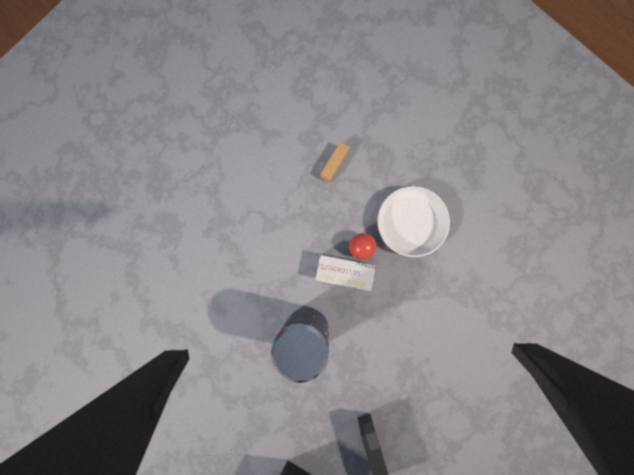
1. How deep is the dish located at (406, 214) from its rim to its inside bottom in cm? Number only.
1.9
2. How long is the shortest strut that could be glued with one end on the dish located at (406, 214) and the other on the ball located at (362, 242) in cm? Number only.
1.2
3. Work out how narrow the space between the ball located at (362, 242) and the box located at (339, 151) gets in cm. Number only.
9.2
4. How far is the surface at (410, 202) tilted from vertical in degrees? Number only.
90
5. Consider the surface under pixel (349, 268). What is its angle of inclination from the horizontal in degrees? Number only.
0
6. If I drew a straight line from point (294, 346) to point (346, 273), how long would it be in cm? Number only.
13.5
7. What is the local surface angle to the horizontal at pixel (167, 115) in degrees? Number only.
0
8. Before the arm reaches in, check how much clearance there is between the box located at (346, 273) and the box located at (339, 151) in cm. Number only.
11.5
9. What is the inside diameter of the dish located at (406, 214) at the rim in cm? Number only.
10.1
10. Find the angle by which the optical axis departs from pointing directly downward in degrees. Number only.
5
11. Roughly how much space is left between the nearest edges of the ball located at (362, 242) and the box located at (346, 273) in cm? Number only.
0.5
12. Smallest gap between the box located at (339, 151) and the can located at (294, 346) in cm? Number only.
19.6
